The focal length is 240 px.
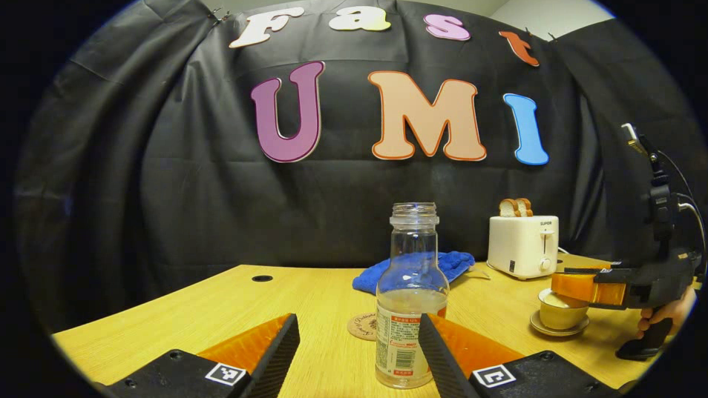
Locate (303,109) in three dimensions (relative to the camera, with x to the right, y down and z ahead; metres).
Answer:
(-0.144, -0.292, 0.623)

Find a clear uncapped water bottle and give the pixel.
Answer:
[409, 300]

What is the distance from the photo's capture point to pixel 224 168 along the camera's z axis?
2.085ft

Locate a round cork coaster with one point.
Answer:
[362,327]

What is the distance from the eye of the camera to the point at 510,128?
609mm

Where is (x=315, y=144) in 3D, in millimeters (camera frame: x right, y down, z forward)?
(-102, -166, 618)

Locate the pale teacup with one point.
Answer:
[559, 311]

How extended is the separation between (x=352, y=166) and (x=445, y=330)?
0.551 metres

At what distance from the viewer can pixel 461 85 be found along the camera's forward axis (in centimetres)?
61.6

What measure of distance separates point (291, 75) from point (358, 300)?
2.371ft

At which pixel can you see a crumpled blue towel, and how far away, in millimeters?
(456, 263), 476 millimeters

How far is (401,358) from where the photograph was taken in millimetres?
147

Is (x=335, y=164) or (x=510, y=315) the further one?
(x=335, y=164)

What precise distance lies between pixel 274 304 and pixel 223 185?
1.464 feet

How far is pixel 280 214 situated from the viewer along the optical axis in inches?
24.75

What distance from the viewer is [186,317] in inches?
10.82

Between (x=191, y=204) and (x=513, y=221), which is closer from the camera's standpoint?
(x=513, y=221)

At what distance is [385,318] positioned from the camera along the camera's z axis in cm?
16.0

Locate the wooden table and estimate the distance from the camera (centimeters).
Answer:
(303, 300), 39.8 centimeters

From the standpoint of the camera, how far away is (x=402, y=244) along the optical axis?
173 millimetres

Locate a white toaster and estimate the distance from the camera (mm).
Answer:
(522, 244), 411 mm

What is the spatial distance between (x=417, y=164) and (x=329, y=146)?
240 millimetres

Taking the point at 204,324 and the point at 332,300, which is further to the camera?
the point at 332,300
